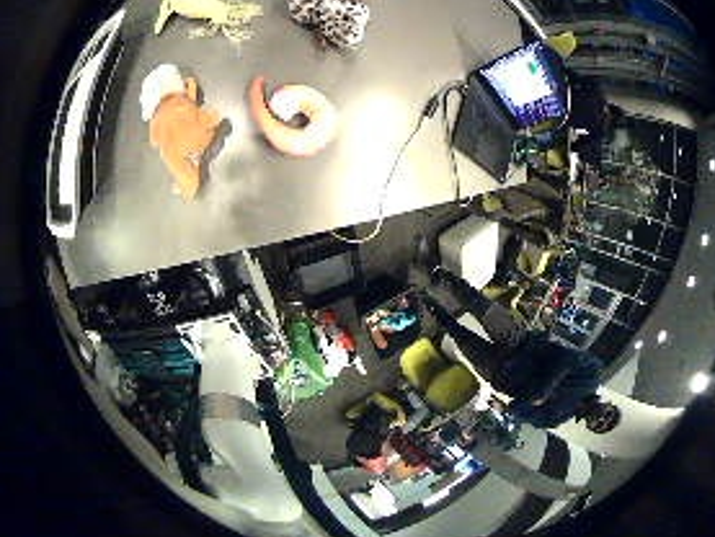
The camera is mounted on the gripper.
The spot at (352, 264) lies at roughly 128.1 centimetres from the camera.
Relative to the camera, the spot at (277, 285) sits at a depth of 116.6 centimetres.
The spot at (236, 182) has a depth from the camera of 28.3 centimetres.
